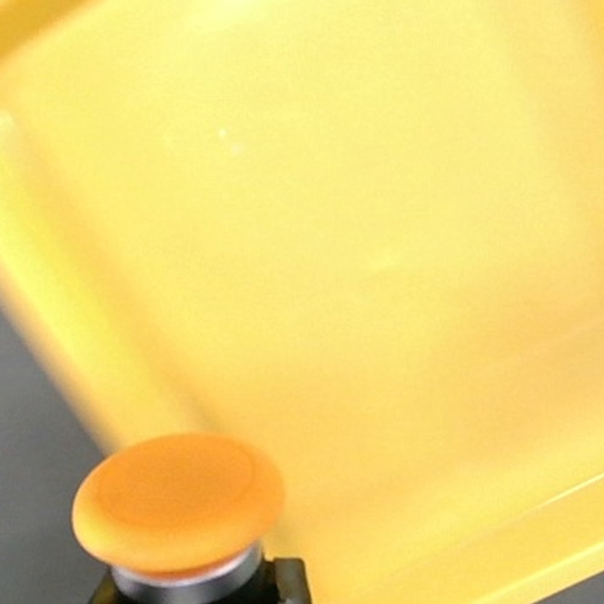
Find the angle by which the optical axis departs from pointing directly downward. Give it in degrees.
14
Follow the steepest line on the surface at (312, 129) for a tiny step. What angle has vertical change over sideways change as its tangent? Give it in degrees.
0
